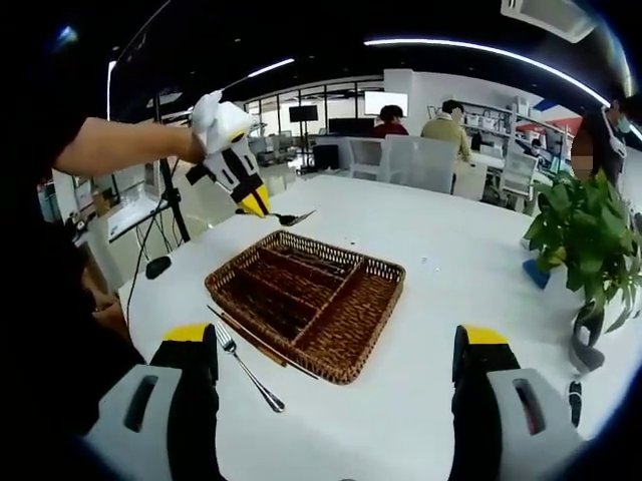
Depth estimate for the point at x=214, y=160, please. -> 25.8 centimetres
The point at x=469, y=184 from the point at x=426, y=76, distance? -> 337.6 centimetres
What's the distance to the point at x=249, y=238 from the camera position? -> 64.3 centimetres
camera to the point at x=338, y=363 distance pls -> 28.7 centimetres
What's the distance from my viewpoint to the point at x=431, y=165? -> 105.4 centimetres
What depth does the camera see the point at x=469, y=184 at? -> 229.8 centimetres
The point at x=261, y=233 is how far from the camera? -> 66.3 centimetres
